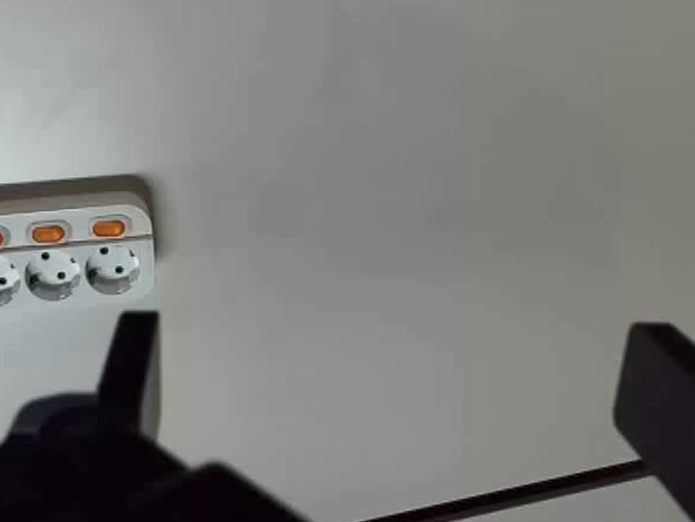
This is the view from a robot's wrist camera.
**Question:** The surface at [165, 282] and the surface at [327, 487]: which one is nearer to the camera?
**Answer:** the surface at [165, 282]

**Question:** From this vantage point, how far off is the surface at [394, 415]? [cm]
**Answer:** approx. 77.5 cm

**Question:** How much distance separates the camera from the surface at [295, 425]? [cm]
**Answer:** approx. 74.8 cm

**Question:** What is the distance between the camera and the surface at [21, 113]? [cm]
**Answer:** approx. 57.3 cm

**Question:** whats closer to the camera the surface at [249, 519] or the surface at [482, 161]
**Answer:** the surface at [249, 519]

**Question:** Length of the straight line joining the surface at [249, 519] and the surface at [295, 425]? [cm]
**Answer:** approx. 66.9 cm

